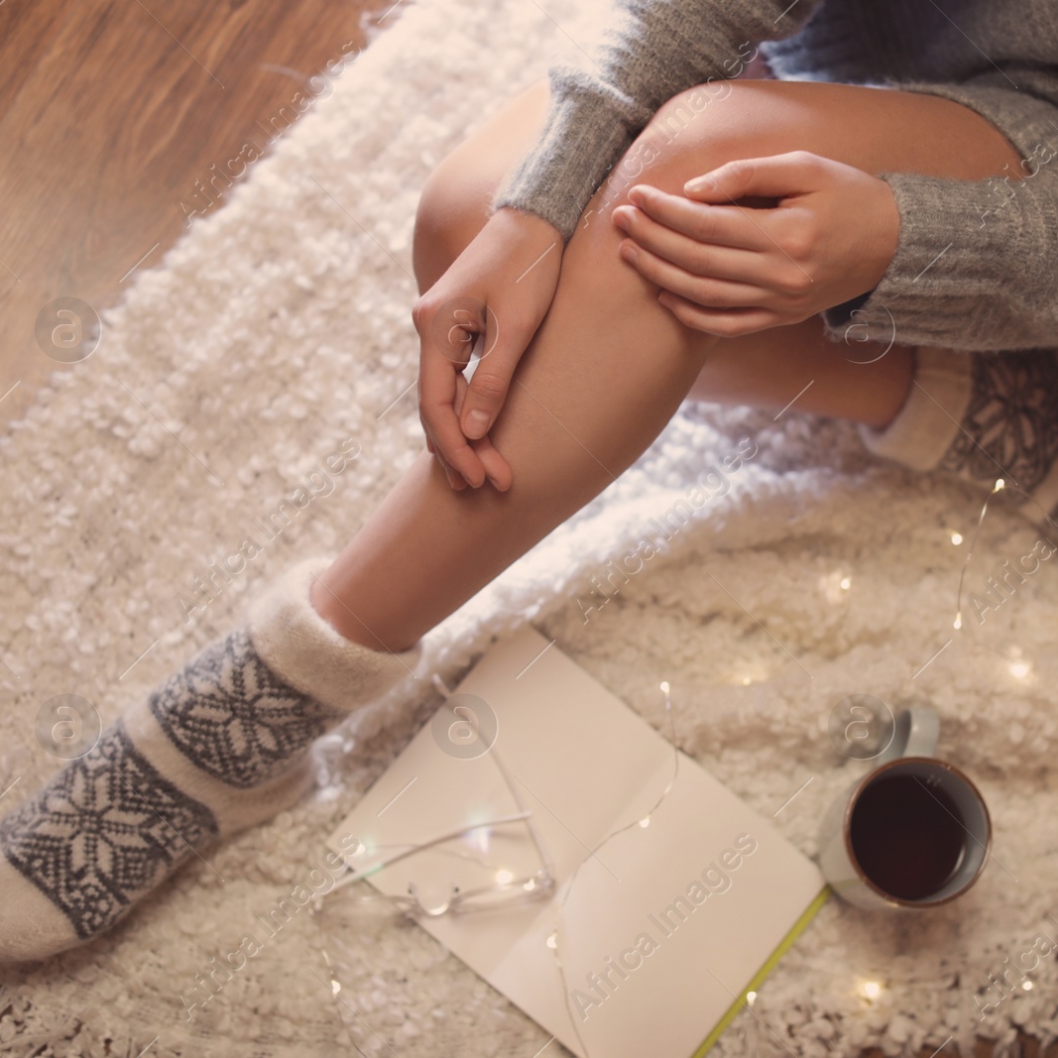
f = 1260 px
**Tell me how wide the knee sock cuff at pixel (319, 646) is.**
8.4 centimetres

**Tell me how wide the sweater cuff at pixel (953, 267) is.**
9.9 centimetres

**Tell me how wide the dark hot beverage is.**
7.3 centimetres

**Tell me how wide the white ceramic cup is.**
8.6 centimetres

